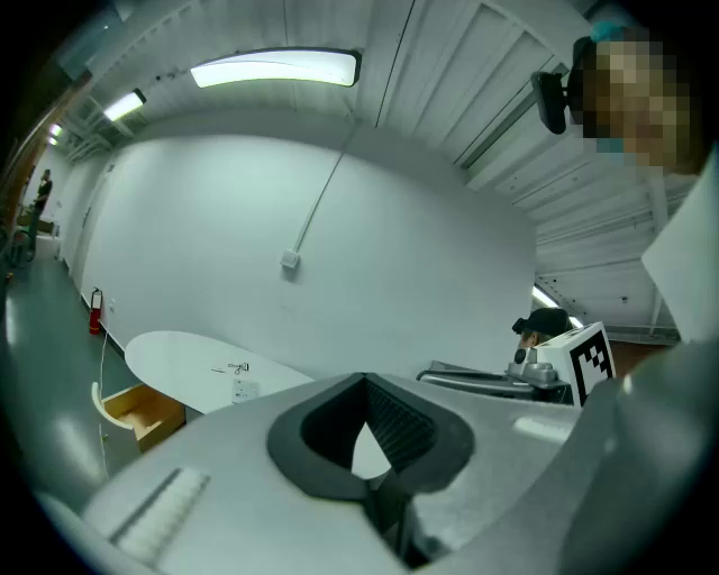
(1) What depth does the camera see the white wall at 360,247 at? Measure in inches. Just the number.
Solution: 38
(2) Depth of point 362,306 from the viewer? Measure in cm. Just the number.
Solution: 94
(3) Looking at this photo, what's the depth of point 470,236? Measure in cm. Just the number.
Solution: 107
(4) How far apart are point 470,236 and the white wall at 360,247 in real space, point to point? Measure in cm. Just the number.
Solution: 81
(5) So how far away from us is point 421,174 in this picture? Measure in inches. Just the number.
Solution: 41
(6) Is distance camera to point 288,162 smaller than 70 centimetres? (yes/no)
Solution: no
